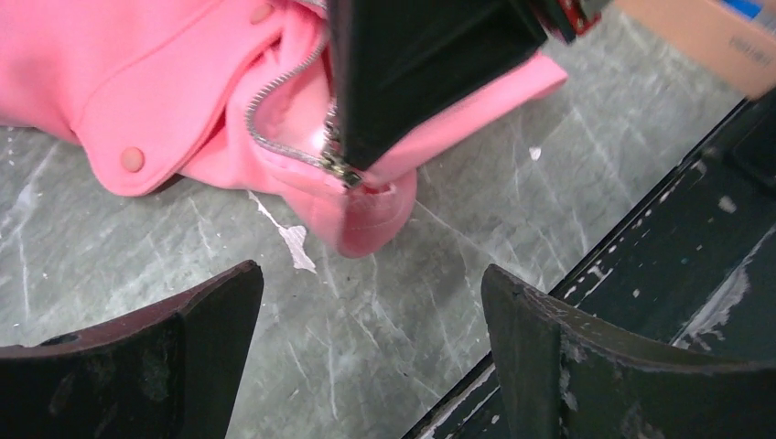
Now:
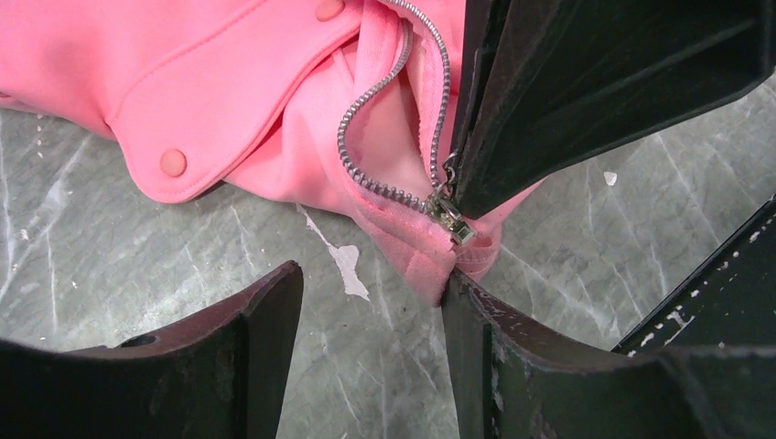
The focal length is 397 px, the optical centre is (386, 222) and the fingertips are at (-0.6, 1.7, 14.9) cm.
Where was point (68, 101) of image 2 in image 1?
[35, 111]
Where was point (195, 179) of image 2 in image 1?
[153, 173]
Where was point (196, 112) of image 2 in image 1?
[151, 113]
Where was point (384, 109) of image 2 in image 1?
[307, 95]
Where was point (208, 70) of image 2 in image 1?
[160, 75]
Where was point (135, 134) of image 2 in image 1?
[97, 137]
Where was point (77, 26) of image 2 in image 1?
[39, 43]
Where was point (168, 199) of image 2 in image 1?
[130, 193]
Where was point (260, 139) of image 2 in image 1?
[208, 132]
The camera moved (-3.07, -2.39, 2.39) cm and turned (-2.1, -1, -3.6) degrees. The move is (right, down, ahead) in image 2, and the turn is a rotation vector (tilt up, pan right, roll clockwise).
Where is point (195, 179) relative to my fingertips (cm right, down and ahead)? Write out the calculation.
In image 1: (153, 173)
Lens distortion: small
Without the rotation = (153, 173) rotated by (2.1, 1, 3.6) degrees = (165, 144)
Shift in y = 144 - 179 = -35 px
Pixels from centre = 144 - 222 = -78 px
Depth = (focal length * move down - pixels from centre * move ahead) / shift = (397 * (-2.39) - (-78) * 2.39) / (-35) = (-948.83 - (-186.42)) / (-35) = -762.41 / (-35) = 21.8 cm
Right of the camera = (x - centre x) * depth / focal length = (195 - 386) * 21.8 / 397 = -10.5 cm
Down from the camera = (y - centre y) * depth / focal length = (179 - 222) * 21.8 / 397 = -2.4 cm
Offset = (right, down, depth) - fingertips = (-10.5, -2.4, 21.8) - (-0.6, 1.7, 14.9) = (-9.9, -4.1, 6.9) cm
Between the fingers? no
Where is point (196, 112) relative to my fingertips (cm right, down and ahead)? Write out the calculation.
In image 1: (151, 113)
Lens distortion: small
Without the rotation = (151, 113) rotated by (2.1, 1, 3.6) degrees = (165, 84)
Shift in x = 165 - 196 = -31 px
Pixels from centre = 165 - 386 = -221 px
Depth = (focal length * move right - pixels from centre * move ahead) / shift = (397 * (-3.07) - (-221) * 2.39) / (-31) = (-1218.79 - (-528.19)) / (-31) = -690.6 / (-31) = 22.3 cm
Right of the camera = (x - centre x) * depth / focal length = (196 - 386) * 22.3 / 397 = -10.7 cm
Down from the camera = (y - centre y) * depth / focal length = (112 - 222) * 22.3 / 397 = -6.2 cm
Offset = (right, down, depth) - fingertips = (-10.7, -6.2, 22.3) - (-0.6, 1.7, 14.9) = (-10.1, -7.9, 7.4) cm
Between the fingers? no
